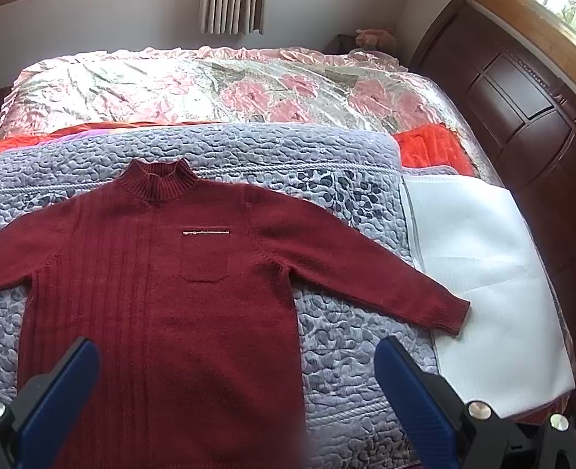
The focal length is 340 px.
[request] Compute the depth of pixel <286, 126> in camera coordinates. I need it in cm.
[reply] The camera is 72.1 centimetres from pixel <286, 126>.
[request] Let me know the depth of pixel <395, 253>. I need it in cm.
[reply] Looks like 66.4 centimetres.
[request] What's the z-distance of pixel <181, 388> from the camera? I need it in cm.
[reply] Depth: 43.8 centimetres.
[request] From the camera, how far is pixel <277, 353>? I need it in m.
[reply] Estimated at 0.494 metres.
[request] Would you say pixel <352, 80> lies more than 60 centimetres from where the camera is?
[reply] Yes
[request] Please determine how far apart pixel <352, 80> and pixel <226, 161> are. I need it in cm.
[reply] ~91.8 centimetres
